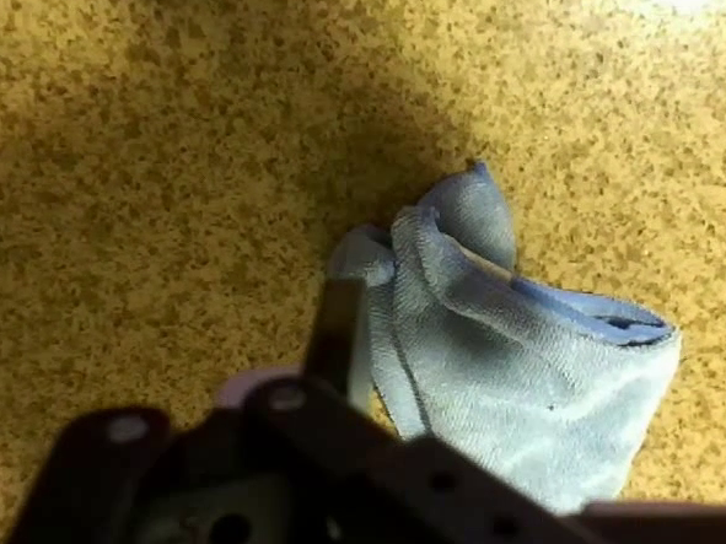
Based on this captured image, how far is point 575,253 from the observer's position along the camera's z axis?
430 millimetres

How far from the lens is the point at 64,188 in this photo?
0.45m

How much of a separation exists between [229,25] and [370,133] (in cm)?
8.2

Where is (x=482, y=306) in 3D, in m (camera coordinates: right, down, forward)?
(0.051, 0.015, 0.384)

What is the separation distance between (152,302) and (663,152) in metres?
0.26

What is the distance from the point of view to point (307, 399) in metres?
0.12

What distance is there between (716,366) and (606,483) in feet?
0.28

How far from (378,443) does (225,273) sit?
0.35 metres

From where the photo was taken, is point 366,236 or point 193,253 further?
point 193,253

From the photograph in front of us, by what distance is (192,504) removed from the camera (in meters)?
0.11

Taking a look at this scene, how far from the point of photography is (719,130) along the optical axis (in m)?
0.41

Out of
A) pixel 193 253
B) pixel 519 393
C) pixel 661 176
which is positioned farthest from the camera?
pixel 193 253

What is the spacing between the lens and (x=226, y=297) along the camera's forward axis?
45.6 centimetres

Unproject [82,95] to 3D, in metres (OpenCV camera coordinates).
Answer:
(-0.131, -0.084, 0.437)

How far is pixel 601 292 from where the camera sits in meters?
0.43

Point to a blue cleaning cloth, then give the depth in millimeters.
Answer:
(531, 382), 386 millimeters

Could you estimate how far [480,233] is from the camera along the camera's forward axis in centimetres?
40.6

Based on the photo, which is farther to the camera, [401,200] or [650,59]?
[401,200]
